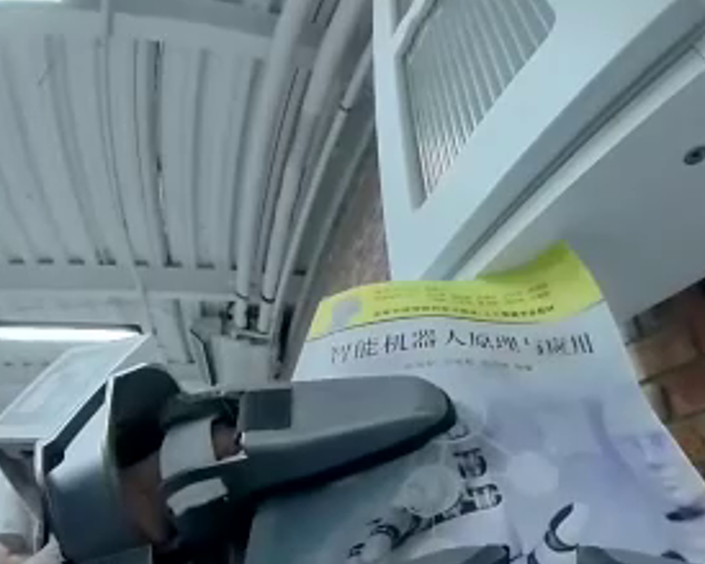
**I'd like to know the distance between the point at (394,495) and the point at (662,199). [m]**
It comes to 0.214 meters.

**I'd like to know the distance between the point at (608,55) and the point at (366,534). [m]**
It comes to 0.218 meters.

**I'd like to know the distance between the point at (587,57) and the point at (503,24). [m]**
It comes to 0.130 meters.

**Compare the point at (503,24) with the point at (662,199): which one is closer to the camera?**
The point at (662,199), by the look of it.

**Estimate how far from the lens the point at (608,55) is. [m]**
Maybe 0.140 meters.

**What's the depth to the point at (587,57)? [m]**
Approximately 0.152 meters.

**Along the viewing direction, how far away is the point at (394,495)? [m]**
Somewhere near 0.126 meters.

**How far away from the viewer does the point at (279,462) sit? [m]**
Looks like 0.128 meters.

